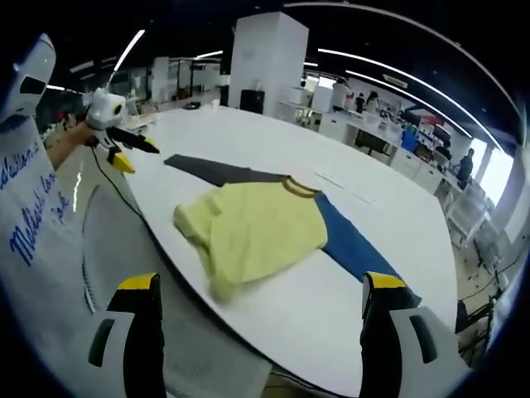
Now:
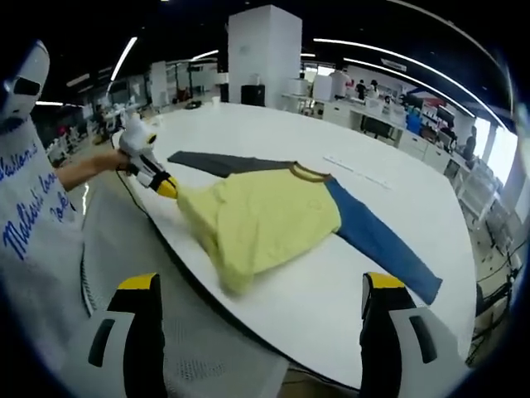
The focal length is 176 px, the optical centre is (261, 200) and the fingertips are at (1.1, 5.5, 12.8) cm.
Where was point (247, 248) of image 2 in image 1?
[238, 258]
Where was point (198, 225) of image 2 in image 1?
[191, 231]
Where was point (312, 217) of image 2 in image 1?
[300, 232]
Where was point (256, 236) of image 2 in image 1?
[247, 247]
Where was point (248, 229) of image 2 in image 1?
[240, 239]
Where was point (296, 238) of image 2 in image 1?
[284, 251]
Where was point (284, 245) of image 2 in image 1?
[272, 257]
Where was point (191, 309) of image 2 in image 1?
[182, 312]
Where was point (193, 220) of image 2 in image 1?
[187, 227]
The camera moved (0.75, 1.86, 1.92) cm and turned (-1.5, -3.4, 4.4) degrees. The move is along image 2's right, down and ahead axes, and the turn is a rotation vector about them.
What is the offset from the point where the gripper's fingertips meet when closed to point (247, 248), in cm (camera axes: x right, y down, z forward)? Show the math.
Same point in image 1: (238, 258)
Lens distortion: small
With the camera's turn undone = (238, 258) rotated by (1.5, 3.4, -4.4) degrees = (253, 254)
Shift in x = 253 - 247 = 6 px, too small to triangulate
Depth by eye ≈ 28.5 cm
Right of the camera ≈ -2.4 cm
Down from the camera ≈ 8.1 cm
Offset = (right, down, depth) - fingertips = (-2.4, 8.1, 28.5) - (1.1, 5.5, 12.8) = (-3.5, 2.6, 15.7) cm
If I closed now, would that point be between the fingertips? no
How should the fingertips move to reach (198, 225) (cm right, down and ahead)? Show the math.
Same point in image 1: (191, 231)
Lens distortion: small
With the camera's turn undone = (191, 231) rotated by (1.5, 3.4, -4.4) degrees = (205, 230)
Shift in x = 205 - 198 = 7 px, too small to triangulate
Depth by eye ≈ 33.6 cm
Right of the camera ≈ -12.8 cm
Down from the camera ≈ 5.1 cm
Offset = (right, down, depth) - fingertips = (-12.8, 5.1, 33.6) - (1.1, 5.5, 12.8) = (-13.9, -0.4, 20.8) cm
If I closed now, would that point be between the fingertips? no
